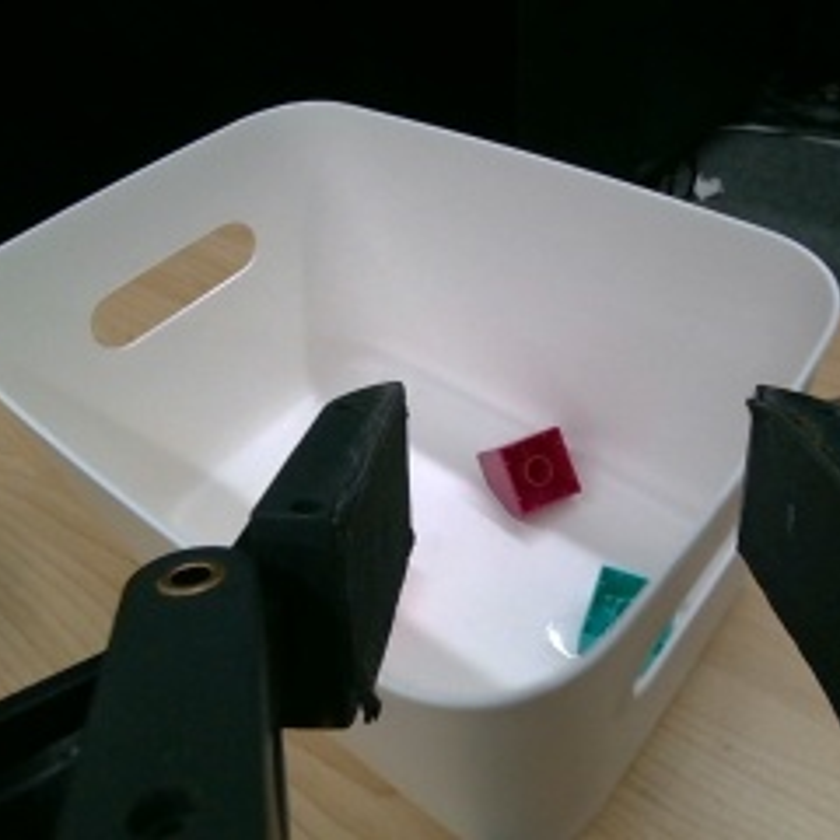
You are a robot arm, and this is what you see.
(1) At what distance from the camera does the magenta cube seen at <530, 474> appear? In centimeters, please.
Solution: 33.8 centimeters
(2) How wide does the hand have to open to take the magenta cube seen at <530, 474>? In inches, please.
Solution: 1.6 inches
